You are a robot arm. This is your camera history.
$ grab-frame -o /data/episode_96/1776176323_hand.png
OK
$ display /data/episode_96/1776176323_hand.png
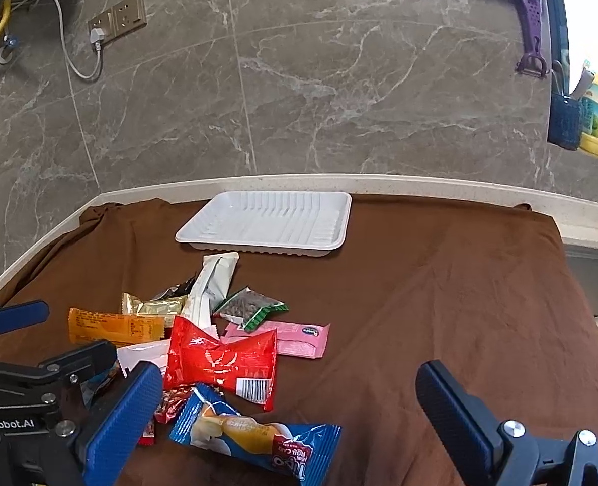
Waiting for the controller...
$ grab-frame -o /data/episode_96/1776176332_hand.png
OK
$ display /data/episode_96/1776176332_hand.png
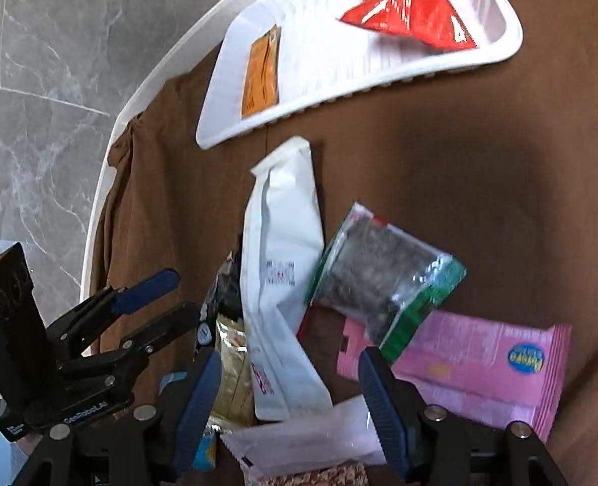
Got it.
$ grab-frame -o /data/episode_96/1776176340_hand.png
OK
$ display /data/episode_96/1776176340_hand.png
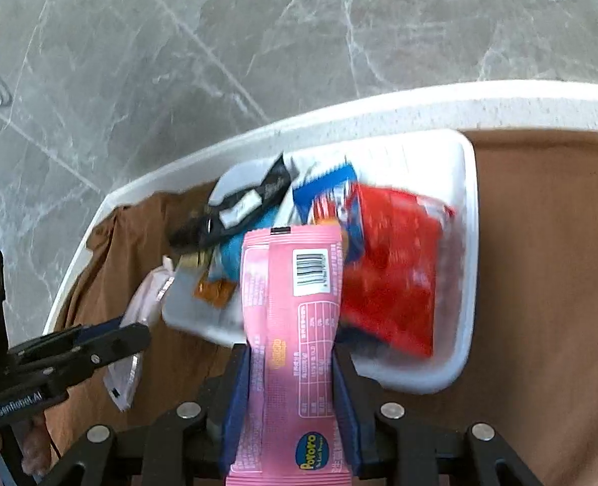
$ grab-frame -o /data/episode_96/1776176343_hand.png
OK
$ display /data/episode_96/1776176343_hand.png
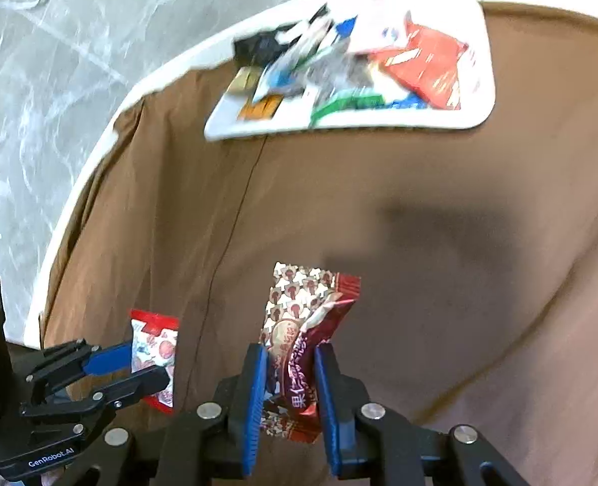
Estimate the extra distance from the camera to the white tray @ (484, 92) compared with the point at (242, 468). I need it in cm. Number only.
9.5
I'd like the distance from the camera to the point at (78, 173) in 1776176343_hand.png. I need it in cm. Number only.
49.4
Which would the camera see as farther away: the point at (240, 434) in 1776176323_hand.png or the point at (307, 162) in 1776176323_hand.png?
point at (307, 162) in 1776176323_hand.png
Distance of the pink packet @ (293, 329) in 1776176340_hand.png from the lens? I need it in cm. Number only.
11.9
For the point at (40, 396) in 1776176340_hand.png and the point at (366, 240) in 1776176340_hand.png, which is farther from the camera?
point at (366, 240) in 1776176340_hand.png
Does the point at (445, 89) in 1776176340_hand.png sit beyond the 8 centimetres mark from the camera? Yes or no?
yes
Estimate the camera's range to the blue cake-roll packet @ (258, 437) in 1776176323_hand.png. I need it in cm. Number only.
19.8
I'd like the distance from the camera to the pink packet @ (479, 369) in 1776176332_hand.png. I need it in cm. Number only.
11.1
